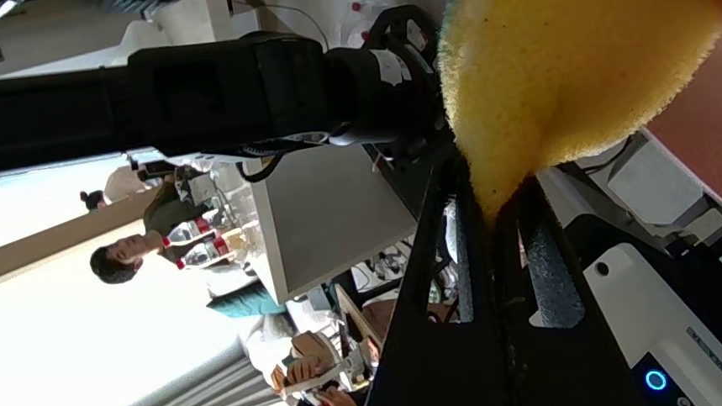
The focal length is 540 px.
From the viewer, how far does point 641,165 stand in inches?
38.86

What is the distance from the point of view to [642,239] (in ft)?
1.299

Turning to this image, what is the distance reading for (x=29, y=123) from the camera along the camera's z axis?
34.8 cm

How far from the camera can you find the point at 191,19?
1152 millimetres

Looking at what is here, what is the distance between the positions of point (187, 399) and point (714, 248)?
4172 millimetres

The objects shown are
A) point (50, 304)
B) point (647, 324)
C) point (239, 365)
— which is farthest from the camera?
point (239, 365)

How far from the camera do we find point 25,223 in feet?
11.188

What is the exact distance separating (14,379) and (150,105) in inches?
154.97

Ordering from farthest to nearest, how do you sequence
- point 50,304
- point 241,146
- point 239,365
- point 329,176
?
point 239,365 → point 50,304 → point 329,176 → point 241,146

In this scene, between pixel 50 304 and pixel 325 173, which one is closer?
pixel 325 173

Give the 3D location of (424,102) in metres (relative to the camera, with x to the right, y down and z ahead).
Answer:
(0.057, -0.090, 0.473)

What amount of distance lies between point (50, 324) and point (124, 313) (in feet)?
1.283

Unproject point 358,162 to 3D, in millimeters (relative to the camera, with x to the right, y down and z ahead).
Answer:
(-2, -148, 1969)

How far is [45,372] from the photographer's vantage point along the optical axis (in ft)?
12.020

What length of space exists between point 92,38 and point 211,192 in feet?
5.339

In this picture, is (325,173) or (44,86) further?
(325,173)

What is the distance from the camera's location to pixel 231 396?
14.179 ft

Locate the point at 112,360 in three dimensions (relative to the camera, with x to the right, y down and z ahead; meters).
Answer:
(-1.618, 1.032, 3.830)

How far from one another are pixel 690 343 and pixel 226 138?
34.2 cm

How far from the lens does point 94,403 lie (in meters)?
3.976

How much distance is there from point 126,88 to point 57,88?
0.037 metres

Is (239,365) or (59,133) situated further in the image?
(239,365)

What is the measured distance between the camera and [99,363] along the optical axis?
380.8 centimetres
